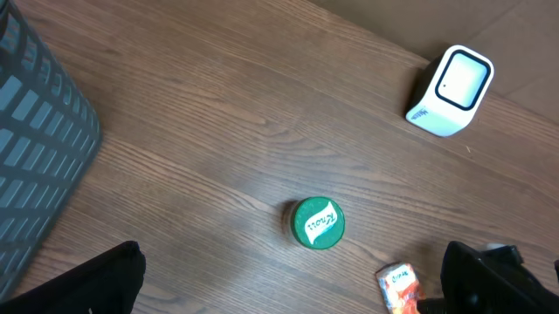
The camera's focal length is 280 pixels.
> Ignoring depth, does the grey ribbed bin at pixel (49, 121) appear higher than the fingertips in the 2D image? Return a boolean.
True
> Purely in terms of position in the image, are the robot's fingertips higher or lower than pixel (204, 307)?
Higher
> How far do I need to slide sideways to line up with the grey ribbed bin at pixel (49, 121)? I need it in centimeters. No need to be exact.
Left 21 cm
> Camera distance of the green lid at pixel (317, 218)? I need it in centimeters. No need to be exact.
35 cm
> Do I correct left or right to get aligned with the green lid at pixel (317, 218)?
Right
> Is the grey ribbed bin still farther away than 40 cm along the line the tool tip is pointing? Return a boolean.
False
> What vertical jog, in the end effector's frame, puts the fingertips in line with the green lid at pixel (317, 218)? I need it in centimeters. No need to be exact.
Down 15 cm
